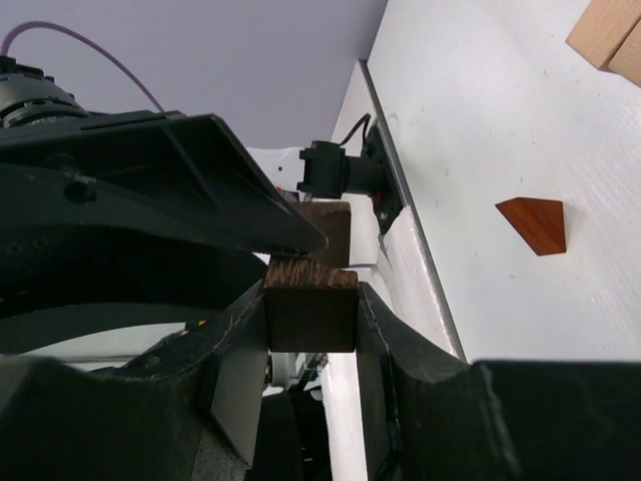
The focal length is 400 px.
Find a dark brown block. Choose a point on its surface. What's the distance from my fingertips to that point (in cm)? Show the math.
Where the fingertips would meet: pixel (314, 287), depth ≈ 14.9 cm
Dark brown block: pixel (310, 298), depth ≈ 12.6 cm
Ahead = object depth - fingertip depth = 12.6 - 14.9 = -2.3 cm
Right of the fingertips ≈ 0.0 cm
Down from the fingertips ≈ 0.0 cm
Straight-line distance = sqrt(ahead^2 + right^2 + down^2) = sqrt((-2.3)^2 + 0.0^2 + 0.0^2) = 2.3 cm
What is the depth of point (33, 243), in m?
0.145
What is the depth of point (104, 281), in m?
0.159
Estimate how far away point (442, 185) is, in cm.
48.7
